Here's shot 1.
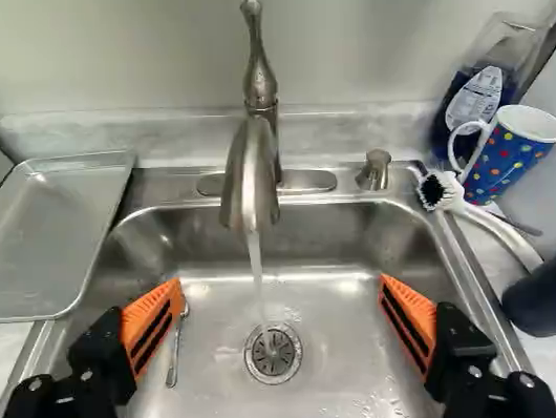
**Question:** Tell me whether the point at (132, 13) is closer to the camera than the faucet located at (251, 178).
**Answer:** No.

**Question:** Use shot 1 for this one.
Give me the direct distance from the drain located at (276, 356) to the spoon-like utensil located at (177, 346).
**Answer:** Straight line: 198mm.

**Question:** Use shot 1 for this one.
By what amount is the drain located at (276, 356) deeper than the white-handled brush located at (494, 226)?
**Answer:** Approximately 99mm.

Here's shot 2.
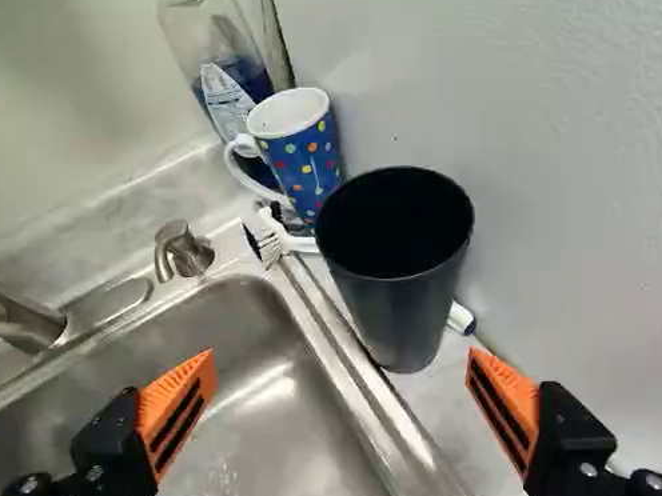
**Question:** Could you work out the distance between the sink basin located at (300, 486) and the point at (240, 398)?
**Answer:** 162mm

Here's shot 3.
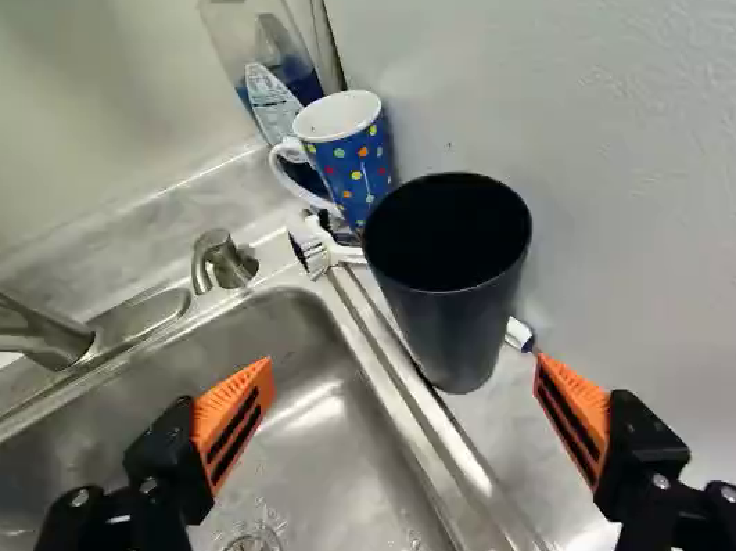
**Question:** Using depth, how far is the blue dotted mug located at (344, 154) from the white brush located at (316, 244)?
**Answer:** Just about 101mm.

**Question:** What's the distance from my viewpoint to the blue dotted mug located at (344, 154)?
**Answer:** About 316mm.

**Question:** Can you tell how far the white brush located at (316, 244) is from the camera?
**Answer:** Looks like 369mm.

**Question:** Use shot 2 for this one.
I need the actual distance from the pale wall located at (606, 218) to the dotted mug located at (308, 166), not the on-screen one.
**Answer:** I'd say 262mm.

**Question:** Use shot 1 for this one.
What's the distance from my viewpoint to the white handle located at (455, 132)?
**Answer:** I'd estimate 390mm.

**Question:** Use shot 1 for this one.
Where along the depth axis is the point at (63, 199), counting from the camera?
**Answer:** Roughly 452mm from the viewpoint.

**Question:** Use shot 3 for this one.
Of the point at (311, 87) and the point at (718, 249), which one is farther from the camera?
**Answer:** The point at (311, 87) is further away.

